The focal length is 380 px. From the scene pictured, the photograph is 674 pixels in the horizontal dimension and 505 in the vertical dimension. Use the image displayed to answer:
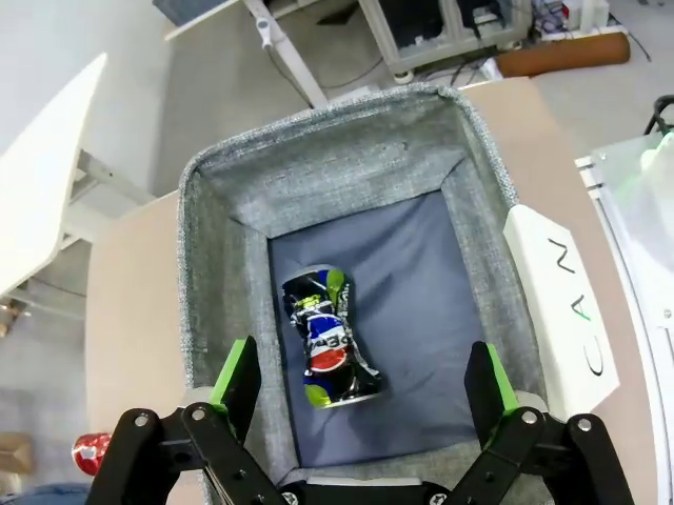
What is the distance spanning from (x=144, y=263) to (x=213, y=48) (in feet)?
7.165

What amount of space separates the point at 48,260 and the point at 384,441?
635mm

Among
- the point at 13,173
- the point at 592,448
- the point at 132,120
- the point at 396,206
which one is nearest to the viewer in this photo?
the point at 592,448

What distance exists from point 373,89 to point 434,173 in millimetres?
1344

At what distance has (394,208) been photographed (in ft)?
1.062

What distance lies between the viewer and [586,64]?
122.0 cm

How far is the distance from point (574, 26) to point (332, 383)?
1731mm

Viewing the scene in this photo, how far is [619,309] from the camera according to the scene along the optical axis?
0.780 ft

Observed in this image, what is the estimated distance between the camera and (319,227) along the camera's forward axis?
34.2cm

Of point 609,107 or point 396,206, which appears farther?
point 609,107

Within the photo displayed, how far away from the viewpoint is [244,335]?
0.297 meters

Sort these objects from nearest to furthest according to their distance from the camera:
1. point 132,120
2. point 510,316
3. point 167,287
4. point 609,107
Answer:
point 510,316, point 167,287, point 609,107, point 132,120

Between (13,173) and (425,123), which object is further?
(13,173)

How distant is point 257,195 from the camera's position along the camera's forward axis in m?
0.327

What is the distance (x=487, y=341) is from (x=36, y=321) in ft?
9.134

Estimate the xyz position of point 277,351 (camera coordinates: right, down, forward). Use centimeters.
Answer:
(-5.0, 7.9, 31.1)

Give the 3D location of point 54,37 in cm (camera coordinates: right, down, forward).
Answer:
(-134.7, -105.1, 122.7)

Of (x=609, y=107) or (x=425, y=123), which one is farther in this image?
(x=609, y=107)

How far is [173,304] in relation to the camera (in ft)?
1.277

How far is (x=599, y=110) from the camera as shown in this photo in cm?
114.5

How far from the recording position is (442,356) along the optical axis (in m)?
0.272

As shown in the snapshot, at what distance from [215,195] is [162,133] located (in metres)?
1.979

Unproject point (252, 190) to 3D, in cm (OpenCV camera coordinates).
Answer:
(-7.4, -5.8, 32.3)
